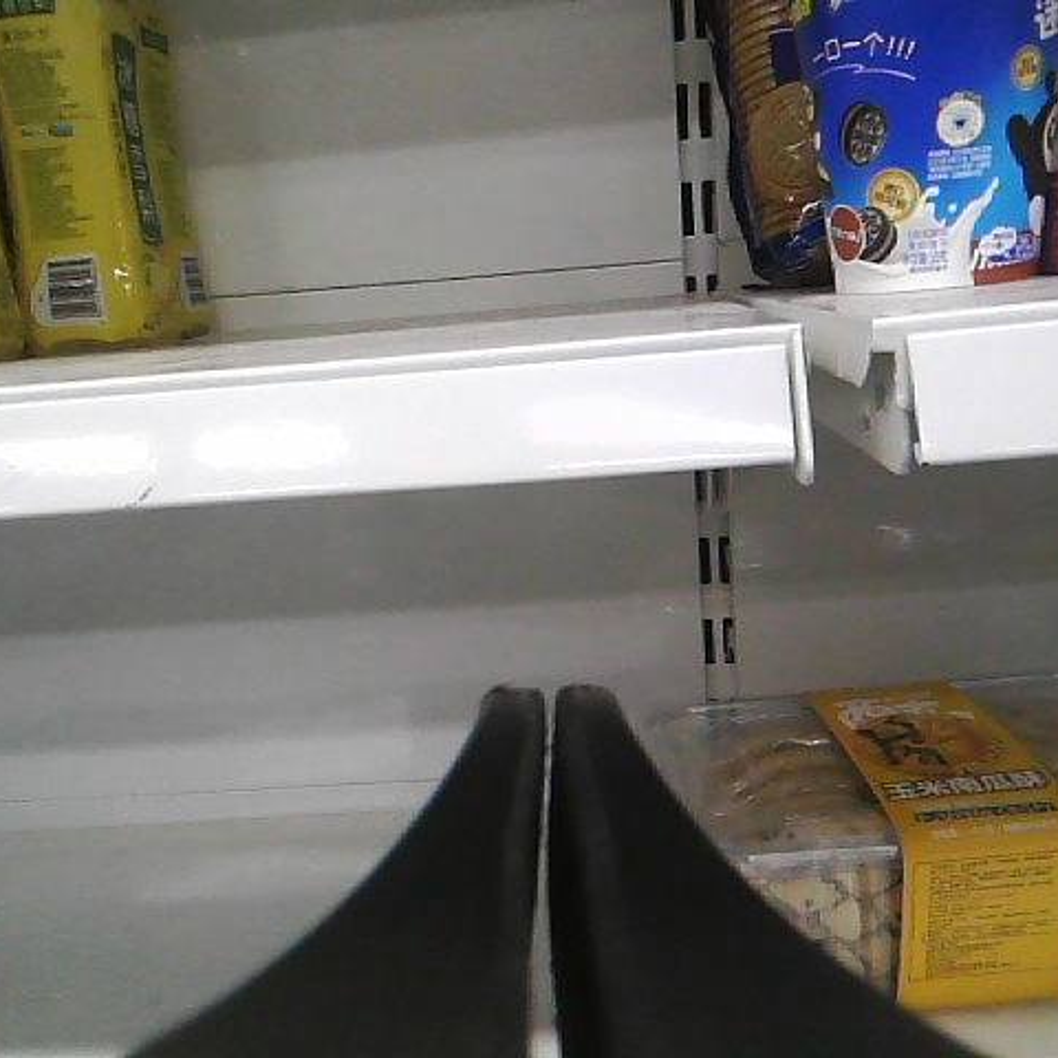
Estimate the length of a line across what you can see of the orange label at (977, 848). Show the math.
Real span ≈ 15.1 cm
Edge pixels: (930, 684), (1021, 1001)
Span in the image = √((1021 − 930)² + (1001 − 684)²) = 330 px
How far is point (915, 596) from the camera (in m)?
0.631
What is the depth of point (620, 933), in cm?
7.2
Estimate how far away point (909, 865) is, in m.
0.425
